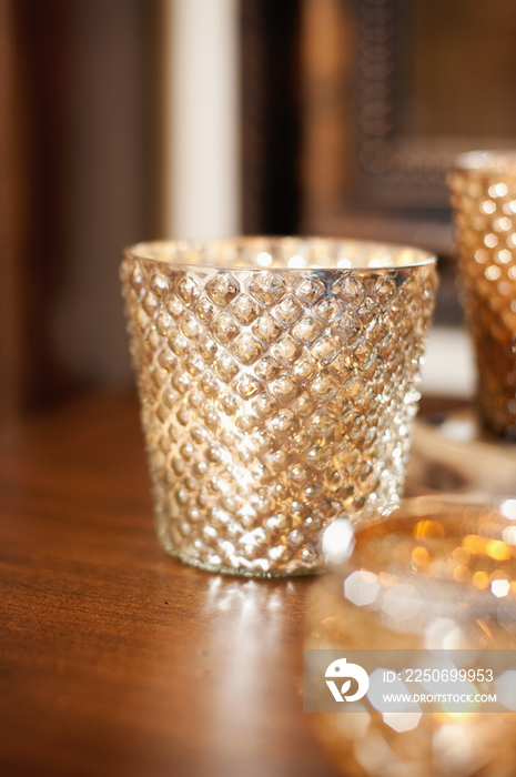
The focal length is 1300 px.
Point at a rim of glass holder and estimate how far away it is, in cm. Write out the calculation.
Pixel: (281, 255)
Opposite edges: (124, 252), (434, 255)
Span in the image = √((434 − 124)² + (255 − 252)²) = 310 px
Physical span ≈ 8.2 cm
Depth = focal length × physical span ÷ span in the image = 1300 × 8.2 ÷ 310 = 34.4 cm
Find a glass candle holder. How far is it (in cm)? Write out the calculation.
Pixel: (274, 391)
Opposite edges: (228, 571), (311, 241)
Span in the image = √((311 − 228)² + (571 − 241)²) = 340 px
Physical span ≈ 7.6 cm
Depth = focal length × physical span ÷ span in the image = 1300 × 7.6 ÷ 340 = 29.1 cm
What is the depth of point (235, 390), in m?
0.286
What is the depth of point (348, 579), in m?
0.243
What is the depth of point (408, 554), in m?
0.278
